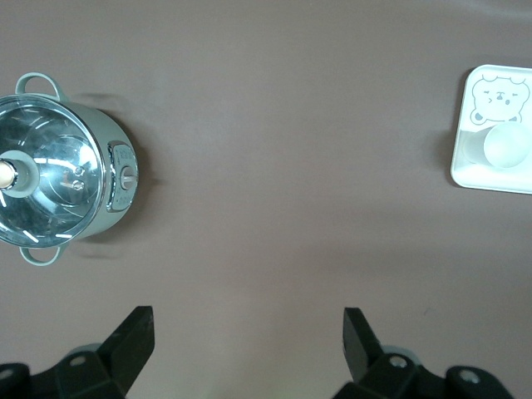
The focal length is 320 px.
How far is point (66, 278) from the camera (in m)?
0.66
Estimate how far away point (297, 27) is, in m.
0.58
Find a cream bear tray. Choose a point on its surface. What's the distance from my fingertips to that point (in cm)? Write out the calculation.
Where the fingertips would meet: at (248, 324), depth ~ 16.4 cm
Cream bear tray: at (492, 158), depth ~ 51.6 cm
Forward = object depth - fingertip depth = 51.6 - 16.4 = 35.2 cm
Right of the fingertips ~ 37.2 cm
Down from the fingertips ~ -13.5 cm
Total distance = sqrt(forward**2 + right**2 + down**2) = sqrt(35.2**2 + 37.2**2 + (-13.5)**2) = 53.0 cm
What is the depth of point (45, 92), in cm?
61.1
